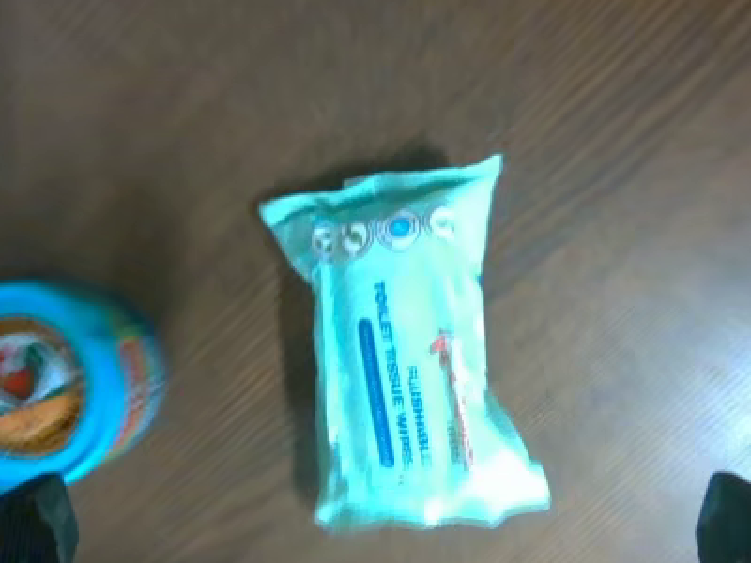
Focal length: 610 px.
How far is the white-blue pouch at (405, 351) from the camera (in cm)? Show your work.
Physical span ≈ 12.0 cm
Edge pixels: (379, 173), (431, 526)
Apparent span = sqrt((431 - 379)^2 + (526 - 173)^2) = 357 px
Distance = focal length * physical span / apparent span = 610 * 12.0 / 357 = 20.5 cm
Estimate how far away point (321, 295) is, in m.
0.208
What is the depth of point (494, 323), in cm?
23.0
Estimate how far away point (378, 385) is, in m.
0.200
